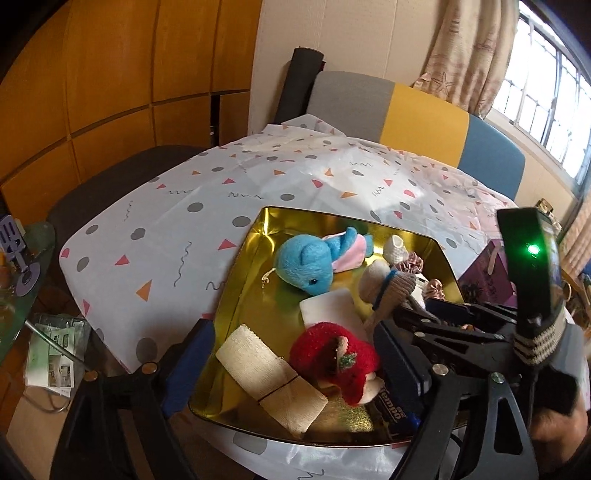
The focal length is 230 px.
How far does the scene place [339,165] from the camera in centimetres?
54.0

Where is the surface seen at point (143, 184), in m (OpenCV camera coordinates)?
(-0.374, -0.183, 0.453)

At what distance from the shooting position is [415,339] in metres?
0.120

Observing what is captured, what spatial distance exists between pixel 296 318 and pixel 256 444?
0.144 metres

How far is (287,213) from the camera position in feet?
1.064

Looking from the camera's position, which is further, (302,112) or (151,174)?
(302,112)

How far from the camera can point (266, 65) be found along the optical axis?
1041 mm

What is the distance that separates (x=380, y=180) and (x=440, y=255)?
311 millimetres

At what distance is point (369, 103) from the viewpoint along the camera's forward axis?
0.806m

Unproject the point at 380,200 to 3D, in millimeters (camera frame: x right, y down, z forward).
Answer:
(192, -127, 467)

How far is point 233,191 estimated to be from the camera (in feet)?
1.419

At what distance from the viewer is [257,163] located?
0.525 m

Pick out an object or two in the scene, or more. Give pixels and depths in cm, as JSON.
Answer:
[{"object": "table", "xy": [155, 236], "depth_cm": 32.1}]

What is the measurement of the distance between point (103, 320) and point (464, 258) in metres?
0.638

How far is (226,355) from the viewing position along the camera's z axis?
179 mm

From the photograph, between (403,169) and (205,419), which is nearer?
(205,419)

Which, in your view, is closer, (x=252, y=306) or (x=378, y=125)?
(x=252, y=306)

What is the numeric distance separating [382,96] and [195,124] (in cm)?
91.1
